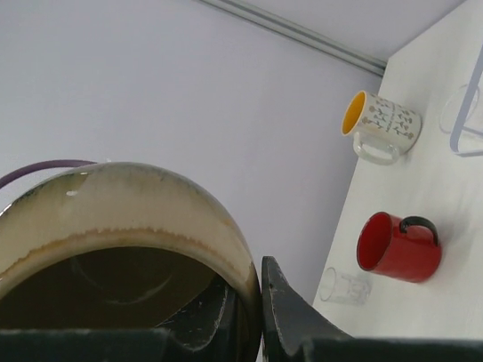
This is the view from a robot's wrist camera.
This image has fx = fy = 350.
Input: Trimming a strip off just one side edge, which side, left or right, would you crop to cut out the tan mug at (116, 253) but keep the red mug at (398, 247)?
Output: Left
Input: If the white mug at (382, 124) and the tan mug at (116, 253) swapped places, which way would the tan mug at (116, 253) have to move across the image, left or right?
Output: Right
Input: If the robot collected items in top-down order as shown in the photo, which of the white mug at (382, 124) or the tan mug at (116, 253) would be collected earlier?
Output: The white mug
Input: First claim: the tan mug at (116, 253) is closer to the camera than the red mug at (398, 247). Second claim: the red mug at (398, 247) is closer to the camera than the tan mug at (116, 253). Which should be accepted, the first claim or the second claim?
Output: The first claim
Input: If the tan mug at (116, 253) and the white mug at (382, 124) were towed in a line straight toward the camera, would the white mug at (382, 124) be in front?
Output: No
